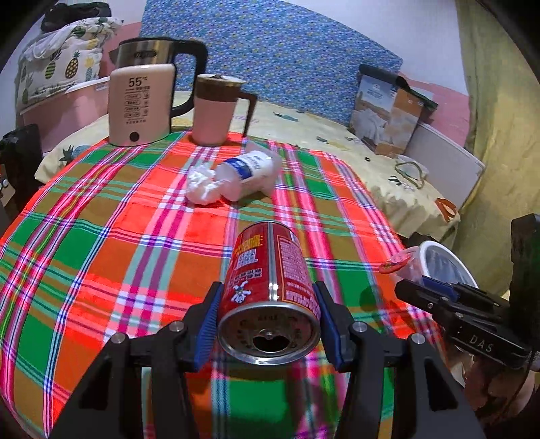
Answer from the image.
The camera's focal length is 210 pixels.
From this vantage point, how far off is the plaid tablecloth at pixel (x=101, y=253)? Report lengths in cm. Leave out the unit.
Answer: 14.9
When you look at this picture and think about how far things are from the camera, which would you say is nearer, the pink mug at pixel (x=216, y=108) or the crumpled white tissue at pixel (x=202, y=184)?
Answer: crumpled white tissue
Would you say the red drink can at pixel (x=270, y=287) is wider than 2 centimeters? Return a boolean.
Answer: True
Can you tell me whether the kettle at pixel (x=141, y=101) or the tipped white yogurt cup at pixel (x=251, y=172) is closer to the camera?
Answer: tipped white yogurt cup
